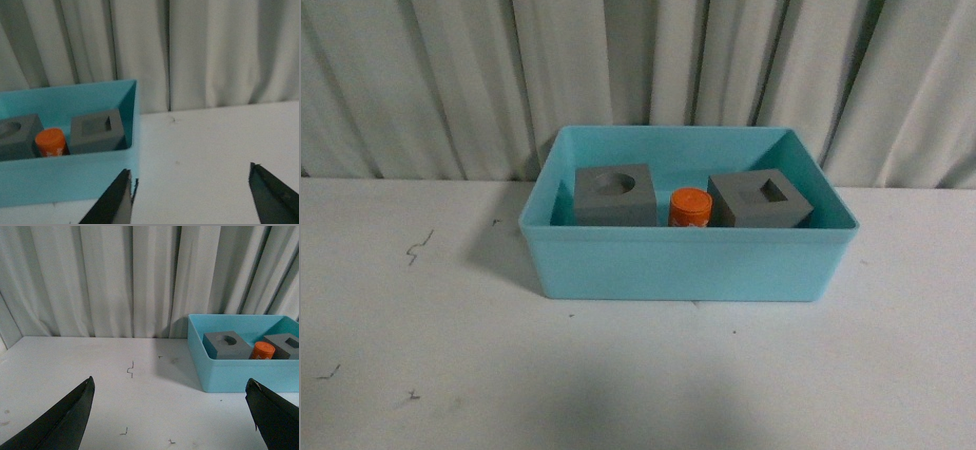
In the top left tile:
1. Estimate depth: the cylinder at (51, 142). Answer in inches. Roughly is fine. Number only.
17
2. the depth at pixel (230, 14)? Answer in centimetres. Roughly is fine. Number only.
50
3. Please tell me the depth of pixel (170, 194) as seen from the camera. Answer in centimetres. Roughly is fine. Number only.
43
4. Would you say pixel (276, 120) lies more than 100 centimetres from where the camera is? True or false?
false
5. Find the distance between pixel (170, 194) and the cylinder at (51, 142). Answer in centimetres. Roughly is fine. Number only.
22
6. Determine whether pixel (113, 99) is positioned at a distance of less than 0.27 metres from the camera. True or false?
false
